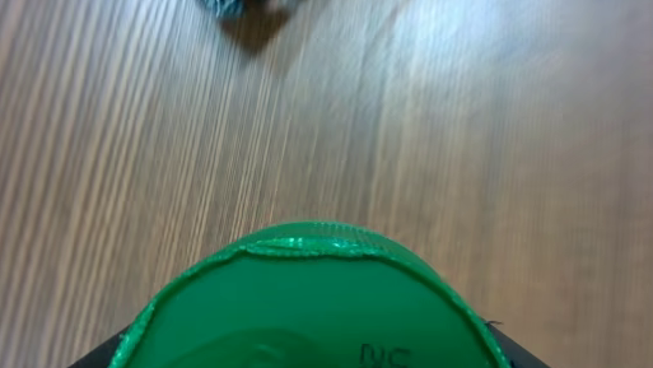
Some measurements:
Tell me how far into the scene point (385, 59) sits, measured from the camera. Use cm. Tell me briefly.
From the viewpoint of this photo, point (385, 59) is 21.5 cm away.
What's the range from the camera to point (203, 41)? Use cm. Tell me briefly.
The z-distance from the camera to point (203, 41) is 22.5 cm.
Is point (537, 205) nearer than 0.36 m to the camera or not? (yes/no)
yes
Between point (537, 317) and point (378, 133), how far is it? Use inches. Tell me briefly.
The straight-line distance between point (378, 133) and point (537, 317) is 4.5 in.
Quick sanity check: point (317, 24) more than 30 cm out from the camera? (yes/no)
no
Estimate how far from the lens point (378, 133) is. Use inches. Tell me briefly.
Point (378, 133) lies at roughly 8.3 in from the camera.
